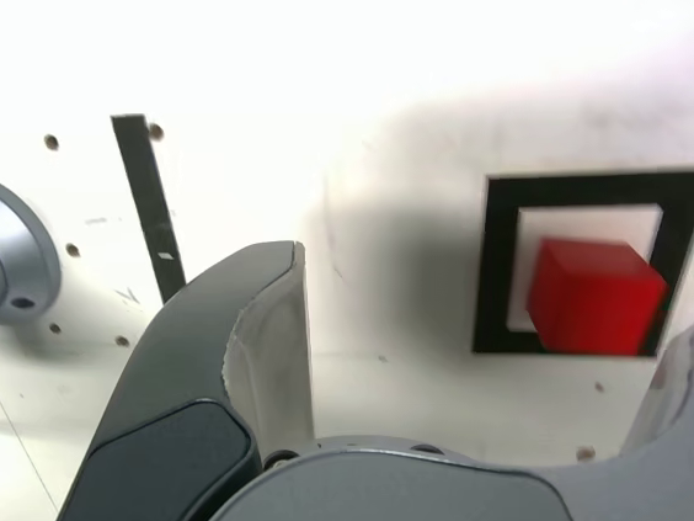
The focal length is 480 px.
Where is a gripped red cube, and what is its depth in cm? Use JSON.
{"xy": [596, 293], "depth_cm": 20.8}
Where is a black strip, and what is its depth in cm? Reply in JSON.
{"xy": [132, 131], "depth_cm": 25.4}
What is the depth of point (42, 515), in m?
0.466
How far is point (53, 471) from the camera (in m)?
0.424
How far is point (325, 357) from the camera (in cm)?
30.5
